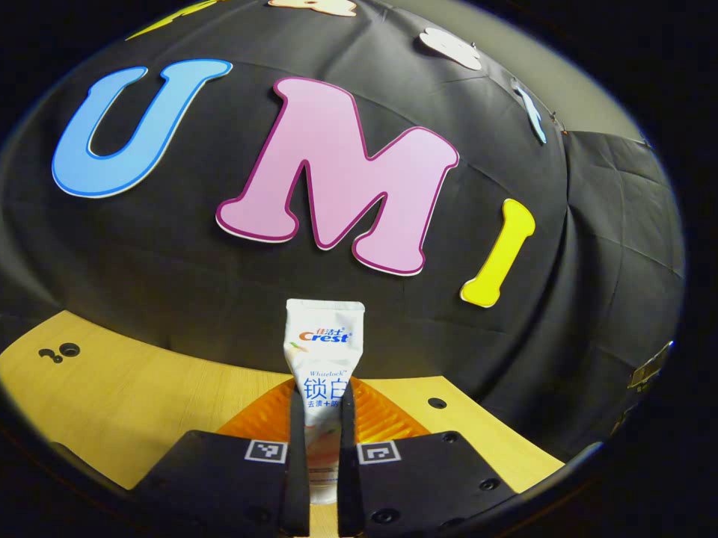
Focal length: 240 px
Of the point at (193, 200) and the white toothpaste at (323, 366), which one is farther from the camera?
The point at (193, 200) is the farther one.
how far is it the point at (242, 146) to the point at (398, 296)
I get 391 mm.
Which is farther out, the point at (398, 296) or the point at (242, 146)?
It would be the point at (398, 296).
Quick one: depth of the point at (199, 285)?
It's roughly 315 mm from the lens.
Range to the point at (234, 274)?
329 mm from the camera.
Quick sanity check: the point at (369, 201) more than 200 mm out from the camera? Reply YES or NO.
YES
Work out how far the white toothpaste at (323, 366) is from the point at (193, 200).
The distance is about 310 mm.
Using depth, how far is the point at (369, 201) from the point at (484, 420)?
Best guess: 652 mm.
